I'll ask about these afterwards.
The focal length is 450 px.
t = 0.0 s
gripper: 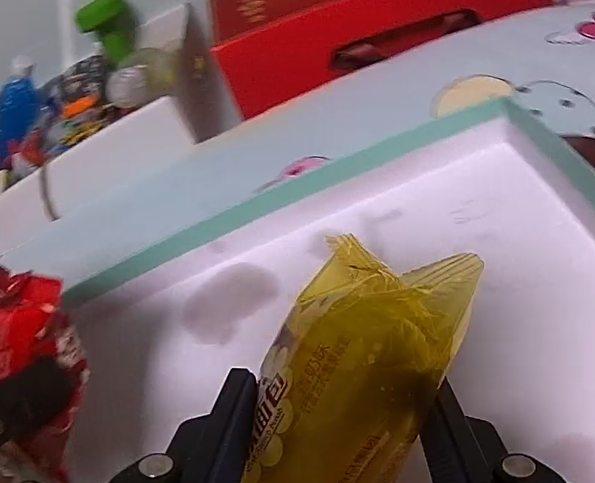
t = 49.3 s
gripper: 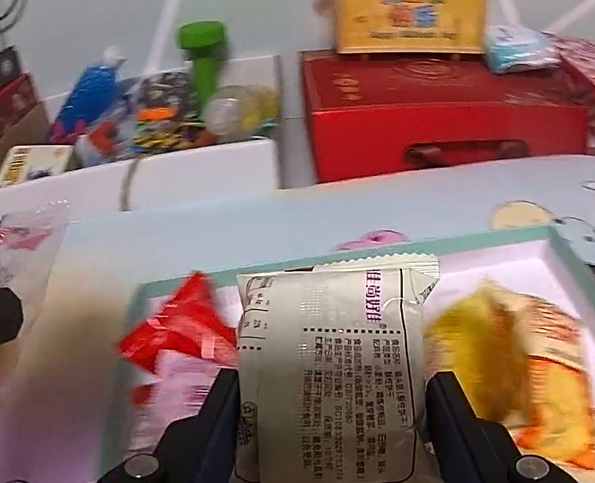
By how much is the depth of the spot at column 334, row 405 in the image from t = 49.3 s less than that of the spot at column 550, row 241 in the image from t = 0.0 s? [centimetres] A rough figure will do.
8 centimetres.
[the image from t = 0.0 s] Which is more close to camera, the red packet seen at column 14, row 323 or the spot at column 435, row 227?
The red packet seen at column 14, row 323.
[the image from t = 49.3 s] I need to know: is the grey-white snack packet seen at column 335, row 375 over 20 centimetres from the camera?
No.
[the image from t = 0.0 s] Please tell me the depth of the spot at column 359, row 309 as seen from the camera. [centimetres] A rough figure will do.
10 centimetres.
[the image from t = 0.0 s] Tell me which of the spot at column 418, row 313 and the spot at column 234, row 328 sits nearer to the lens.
The spot at column 418, row 313.
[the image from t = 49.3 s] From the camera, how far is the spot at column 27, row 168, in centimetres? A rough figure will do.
51 centimetres.
